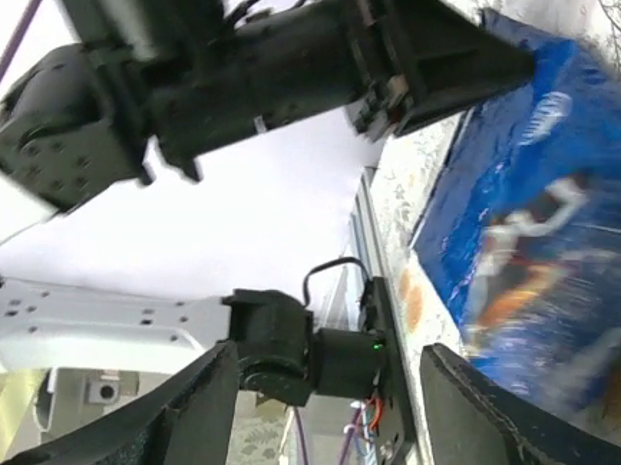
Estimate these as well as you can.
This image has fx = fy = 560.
Please verify whether the lens is less than 46 centimetres from the point at 550,13.
Answer:
yes
what is distance of the point at 377,106 to the camera
Report lengths in centimeters. Number only.
Answer:
29.5
What's the camera's distance to the point at 299,91? Report lengths in centimeters. Number only.
Answer:
29.8
Kindly provide the distance between the point at 299,91 and the point at 550,13. Report lengths in centimeters. Number only.
Answer:
16.2
Measured from the camera, is the point at 554,71 farther than the point at 504,426?
Answer:
yes
So how far away from us is the point at 620,335 in this picture? Report lengths in centimeters. Number only.
Answer:
21.8
Report the depth value at the point at 277,302. Report lengths in centimeters. Number only.
Answer:
48.3
How far off is the point at 620,335 from the point at 504,426? Report lengths in centimeters. Number only.
Answer:
16.6
